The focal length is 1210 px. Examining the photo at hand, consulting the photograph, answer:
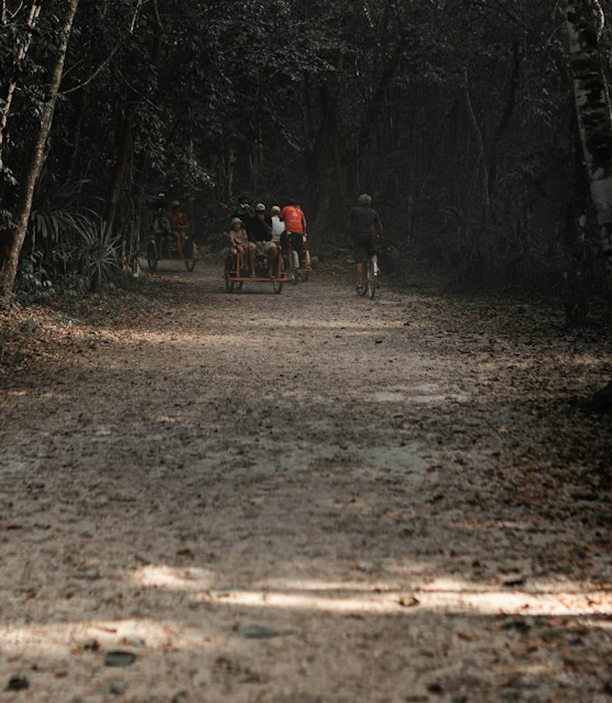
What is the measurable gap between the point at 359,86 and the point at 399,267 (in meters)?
8.89

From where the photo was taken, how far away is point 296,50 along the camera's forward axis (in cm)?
2578

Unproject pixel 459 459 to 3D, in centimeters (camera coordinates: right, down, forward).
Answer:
(111, 77, 876)

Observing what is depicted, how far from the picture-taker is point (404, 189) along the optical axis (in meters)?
38.6

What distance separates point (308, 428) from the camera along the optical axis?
9.82 metres

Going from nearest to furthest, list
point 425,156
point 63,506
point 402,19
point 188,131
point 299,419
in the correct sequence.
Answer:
point 63,506, point 299,419, point 188,131, point 402,19, point 425,156

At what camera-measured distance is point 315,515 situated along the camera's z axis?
7.14 meters

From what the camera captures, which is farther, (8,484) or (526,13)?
(526,13)

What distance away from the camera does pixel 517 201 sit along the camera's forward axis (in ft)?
102

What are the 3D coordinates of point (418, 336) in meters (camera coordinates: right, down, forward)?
(1.55, -0.22, 16.67)

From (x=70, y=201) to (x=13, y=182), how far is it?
499cm

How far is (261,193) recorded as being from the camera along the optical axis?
38.3 meters

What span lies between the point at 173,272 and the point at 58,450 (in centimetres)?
2040

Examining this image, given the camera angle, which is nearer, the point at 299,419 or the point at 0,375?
the point at 299,419

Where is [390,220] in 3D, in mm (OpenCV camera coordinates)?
(2678, -4172, 38457)

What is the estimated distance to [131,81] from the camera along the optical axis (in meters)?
21.6

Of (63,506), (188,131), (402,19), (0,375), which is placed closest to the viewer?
(63,506)

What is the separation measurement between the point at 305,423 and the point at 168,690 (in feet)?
17.9

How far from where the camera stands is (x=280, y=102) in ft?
102

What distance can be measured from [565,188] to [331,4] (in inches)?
383

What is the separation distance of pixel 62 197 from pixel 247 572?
15.9 meters

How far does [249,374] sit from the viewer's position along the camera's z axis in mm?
12872

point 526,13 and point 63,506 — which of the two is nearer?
point 63,506
